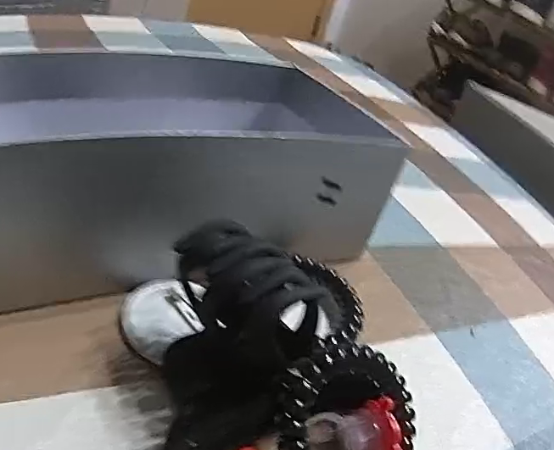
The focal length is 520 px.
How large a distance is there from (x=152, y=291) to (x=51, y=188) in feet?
0.192

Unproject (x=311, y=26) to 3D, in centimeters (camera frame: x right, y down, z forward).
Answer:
(20.1, -101.6, 252.7)

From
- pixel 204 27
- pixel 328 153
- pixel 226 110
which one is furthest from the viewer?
pixel 204 27

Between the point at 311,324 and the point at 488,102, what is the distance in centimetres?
53.3

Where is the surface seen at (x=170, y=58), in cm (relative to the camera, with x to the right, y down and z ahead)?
(-4.9, -8.4, 24.5)

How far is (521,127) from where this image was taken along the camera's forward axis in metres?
0.537

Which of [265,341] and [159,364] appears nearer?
[265,341]

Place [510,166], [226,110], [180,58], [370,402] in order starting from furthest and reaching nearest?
1. [510,166]
2. [226,110]
3. [180,58]
4. [370,402]

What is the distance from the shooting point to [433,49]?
1815 mm

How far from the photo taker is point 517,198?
1.465 ft

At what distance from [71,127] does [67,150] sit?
0.338 ft

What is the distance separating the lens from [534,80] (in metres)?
1.429

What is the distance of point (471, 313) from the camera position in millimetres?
254

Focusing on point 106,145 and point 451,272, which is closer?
point 106,145

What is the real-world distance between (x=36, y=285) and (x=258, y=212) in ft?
0.279

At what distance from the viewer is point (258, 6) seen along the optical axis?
2332 millimetres

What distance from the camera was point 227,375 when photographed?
0.146 m

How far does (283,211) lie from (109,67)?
0.107 m

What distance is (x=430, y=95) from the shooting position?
1804 mm

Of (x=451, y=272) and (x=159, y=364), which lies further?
(x=451, y=272)

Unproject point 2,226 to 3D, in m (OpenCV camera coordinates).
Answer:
(-0.081, -0.002, 0.142)

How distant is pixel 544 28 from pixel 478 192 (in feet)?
4.239

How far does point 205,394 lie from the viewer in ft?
0.472
